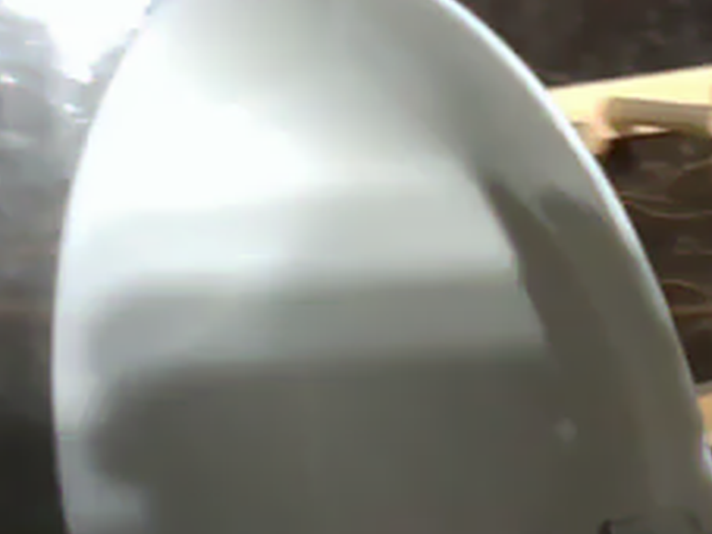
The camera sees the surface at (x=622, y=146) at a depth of 50 cm.
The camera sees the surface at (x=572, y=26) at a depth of 49 cm.
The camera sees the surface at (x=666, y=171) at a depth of 50 cm.
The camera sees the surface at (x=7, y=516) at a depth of 48 cm.
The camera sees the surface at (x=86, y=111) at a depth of 47 cm.
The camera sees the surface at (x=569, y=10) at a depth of 49 cm.
